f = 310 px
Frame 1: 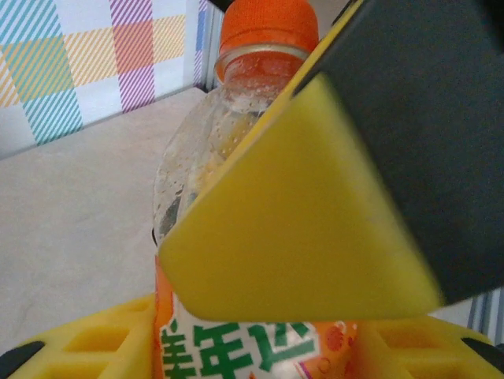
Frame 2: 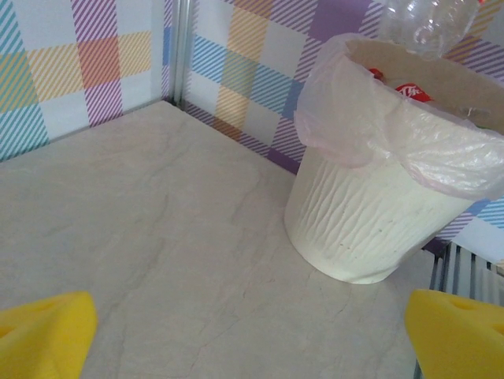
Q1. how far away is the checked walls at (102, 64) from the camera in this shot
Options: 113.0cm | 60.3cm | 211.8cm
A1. 60.3cm

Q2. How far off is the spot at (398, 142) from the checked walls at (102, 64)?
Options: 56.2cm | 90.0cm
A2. 56.2cm

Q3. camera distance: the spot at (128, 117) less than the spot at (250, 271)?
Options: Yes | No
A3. No

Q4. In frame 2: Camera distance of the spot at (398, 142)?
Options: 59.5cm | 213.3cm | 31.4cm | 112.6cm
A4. 31.4cm

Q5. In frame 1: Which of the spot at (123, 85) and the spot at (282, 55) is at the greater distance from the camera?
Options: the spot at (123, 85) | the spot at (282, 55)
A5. the spot at (123, 85)

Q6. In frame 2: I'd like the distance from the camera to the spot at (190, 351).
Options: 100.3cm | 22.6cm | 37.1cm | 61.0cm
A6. 37.1cm

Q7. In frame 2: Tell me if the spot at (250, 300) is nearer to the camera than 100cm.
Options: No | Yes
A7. Yes

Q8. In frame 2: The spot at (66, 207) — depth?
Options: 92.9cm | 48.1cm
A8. 48.1cm

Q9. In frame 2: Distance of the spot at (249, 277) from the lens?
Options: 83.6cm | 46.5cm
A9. 46.5cm

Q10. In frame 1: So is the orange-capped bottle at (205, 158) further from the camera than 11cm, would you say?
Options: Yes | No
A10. No

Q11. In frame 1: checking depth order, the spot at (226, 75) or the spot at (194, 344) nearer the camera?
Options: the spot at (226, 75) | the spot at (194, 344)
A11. the spot at (194, 344)

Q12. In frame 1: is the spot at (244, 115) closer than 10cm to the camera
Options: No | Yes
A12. Yes

